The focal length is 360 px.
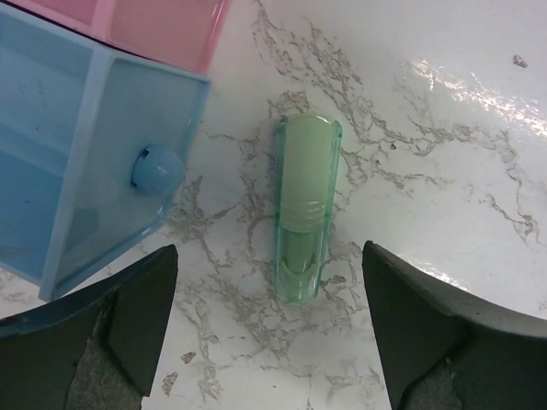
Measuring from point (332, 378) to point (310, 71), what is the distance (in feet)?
0.484

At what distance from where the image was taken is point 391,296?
113 mm

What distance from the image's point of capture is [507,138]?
14.7 cm

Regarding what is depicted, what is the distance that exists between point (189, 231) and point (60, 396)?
0.109 m

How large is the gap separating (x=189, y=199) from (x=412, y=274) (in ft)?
0.350

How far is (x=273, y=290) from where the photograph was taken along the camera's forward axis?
0.573 feet

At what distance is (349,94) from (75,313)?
0.127 m

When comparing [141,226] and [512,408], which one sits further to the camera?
[141,226]

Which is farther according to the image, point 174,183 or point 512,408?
point 174,183

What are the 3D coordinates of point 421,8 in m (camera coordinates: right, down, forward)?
(0.059, -0.078, 0.142)

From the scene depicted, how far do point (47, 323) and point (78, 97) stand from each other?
0.126m

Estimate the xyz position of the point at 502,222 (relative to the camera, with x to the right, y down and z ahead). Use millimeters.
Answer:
(99, 7, 154)

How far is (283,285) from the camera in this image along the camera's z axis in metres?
0.163

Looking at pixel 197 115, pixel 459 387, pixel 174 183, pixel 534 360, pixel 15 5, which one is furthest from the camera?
pixel 197 115

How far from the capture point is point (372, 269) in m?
0.134

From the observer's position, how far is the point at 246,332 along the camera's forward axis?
0.182 meters

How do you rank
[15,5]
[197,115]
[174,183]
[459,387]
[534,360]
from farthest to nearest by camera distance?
[197,115] > [174,183] > [15,5] > [459,387] > [534,360]

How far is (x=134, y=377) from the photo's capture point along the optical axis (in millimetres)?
103

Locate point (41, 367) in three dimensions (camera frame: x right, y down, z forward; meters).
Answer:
(-0.041, 0.029, 0.063)

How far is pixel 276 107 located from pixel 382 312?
9.4cm

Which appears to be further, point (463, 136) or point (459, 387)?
point (463, 136)

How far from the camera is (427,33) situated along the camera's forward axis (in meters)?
0.144

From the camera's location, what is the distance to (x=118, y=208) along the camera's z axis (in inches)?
4.89
